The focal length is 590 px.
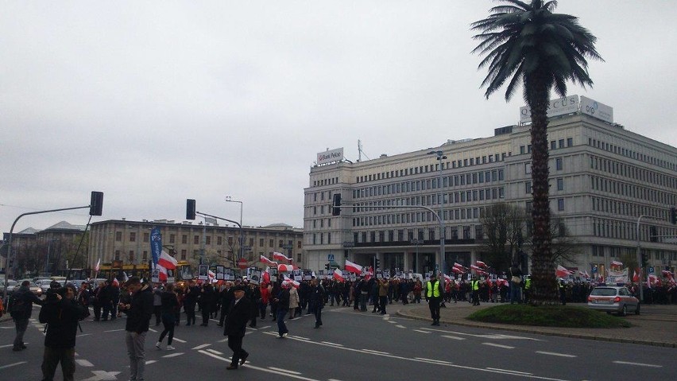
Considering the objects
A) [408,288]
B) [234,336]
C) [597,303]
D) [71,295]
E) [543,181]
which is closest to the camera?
[71,295]

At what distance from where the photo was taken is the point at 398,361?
13547 millimetres

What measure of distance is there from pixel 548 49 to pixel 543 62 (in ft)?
3.56

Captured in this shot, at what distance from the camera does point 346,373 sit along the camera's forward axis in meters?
11.9

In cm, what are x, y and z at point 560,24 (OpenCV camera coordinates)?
(976, -730, 2612)

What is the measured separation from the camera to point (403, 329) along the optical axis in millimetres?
21922

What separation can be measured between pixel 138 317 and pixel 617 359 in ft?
36.6

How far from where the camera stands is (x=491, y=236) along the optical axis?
70688 mm

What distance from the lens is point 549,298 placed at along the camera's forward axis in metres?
24.2

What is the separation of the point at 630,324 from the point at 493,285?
23348mm

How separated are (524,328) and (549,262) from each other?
13.6 feet

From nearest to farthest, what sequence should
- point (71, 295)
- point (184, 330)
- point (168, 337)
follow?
1. point (71, 295)
2. point (168, 337)
3. point (184, 330)

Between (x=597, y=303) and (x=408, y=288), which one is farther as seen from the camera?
(x=408, y=288)

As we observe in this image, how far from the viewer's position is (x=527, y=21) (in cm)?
2691

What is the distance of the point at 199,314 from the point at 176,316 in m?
6.19

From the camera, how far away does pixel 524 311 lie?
77.6 feet

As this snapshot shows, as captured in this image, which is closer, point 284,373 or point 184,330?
point 284,373

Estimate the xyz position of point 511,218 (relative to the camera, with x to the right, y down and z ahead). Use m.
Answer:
(20.32, 3.27, 69.88)

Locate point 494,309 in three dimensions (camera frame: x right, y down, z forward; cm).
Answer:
(653, 496, 2488)

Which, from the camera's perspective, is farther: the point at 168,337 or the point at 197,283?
the point at 197,283

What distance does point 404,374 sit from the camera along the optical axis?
462 inches

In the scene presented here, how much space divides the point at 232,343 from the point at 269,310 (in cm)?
2052

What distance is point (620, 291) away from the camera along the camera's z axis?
98.9ft
